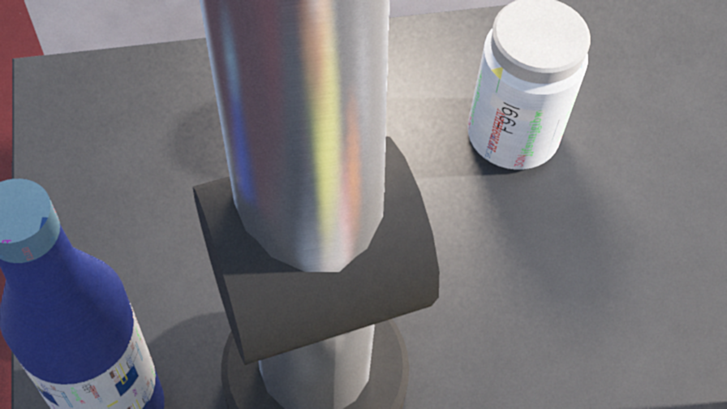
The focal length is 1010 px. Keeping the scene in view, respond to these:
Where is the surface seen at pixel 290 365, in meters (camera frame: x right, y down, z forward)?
(-0.037, 0.081, 0.510)

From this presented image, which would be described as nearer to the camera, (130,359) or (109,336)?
(109,336)

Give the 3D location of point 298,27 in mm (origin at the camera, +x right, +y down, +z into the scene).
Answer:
(-20, -54, 311)

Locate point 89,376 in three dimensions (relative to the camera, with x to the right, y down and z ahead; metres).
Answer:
(-0.132, 0.083, 0.488)

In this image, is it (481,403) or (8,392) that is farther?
(8,392)

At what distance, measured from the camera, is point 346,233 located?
0.407 meters

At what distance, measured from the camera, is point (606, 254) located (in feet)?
2.195

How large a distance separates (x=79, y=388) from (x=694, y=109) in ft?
1.556

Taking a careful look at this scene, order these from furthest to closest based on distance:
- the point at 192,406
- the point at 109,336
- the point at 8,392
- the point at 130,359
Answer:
the point at 8,392 → the point at 192,406 → the point at 130,359 → the point at 109,336

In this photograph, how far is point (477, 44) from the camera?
75.7 cm

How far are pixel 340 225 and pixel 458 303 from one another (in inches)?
10.35

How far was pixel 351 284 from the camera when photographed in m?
0.429

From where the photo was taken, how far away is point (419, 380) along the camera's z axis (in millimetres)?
619

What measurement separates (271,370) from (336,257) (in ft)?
0.464

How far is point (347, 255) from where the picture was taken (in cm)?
42.0

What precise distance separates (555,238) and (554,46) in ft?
0.436

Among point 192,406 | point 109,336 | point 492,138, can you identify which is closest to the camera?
point 109,336

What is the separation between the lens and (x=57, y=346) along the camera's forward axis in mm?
462

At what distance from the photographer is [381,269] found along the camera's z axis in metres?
0.431

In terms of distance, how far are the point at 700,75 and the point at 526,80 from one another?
0.663ft

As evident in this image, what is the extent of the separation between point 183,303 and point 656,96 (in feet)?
1.214

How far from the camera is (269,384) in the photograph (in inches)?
22.00

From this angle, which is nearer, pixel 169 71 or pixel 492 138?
pixel 492 138
